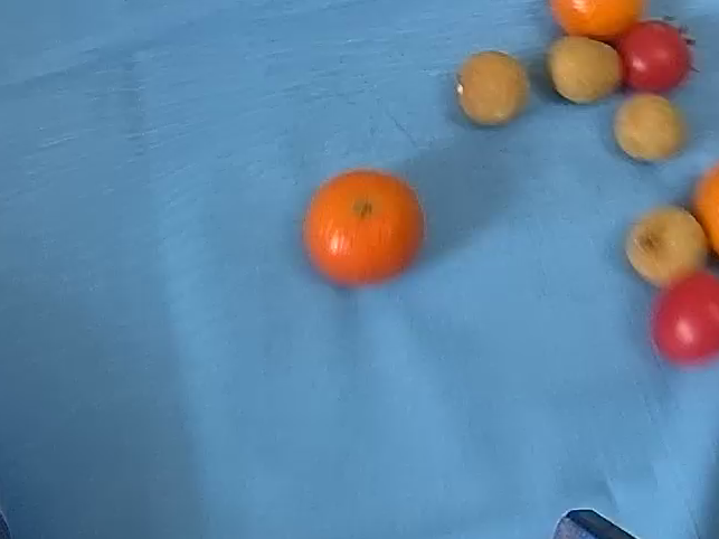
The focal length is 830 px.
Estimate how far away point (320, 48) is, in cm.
31.5
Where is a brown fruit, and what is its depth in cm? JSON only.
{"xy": [580, 65], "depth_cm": 28.6}
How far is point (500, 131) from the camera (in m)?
0.29
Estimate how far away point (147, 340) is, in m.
0.27
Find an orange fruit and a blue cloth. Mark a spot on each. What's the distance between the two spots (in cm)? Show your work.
Orange fruit: pixel (363, 221), depth ≈ 25.5 cm
Blue cloth: pixel (40, 151), depth ≈ 30.5 cm
Difference in the image plane ≈ 12.3 cm
Depth difference = 30.5 - 25.5 = 5.0 cm
Distance = √(difference in the image plane² + depth difference²) = √(12.3² + 5.0²) = 13.3 cm
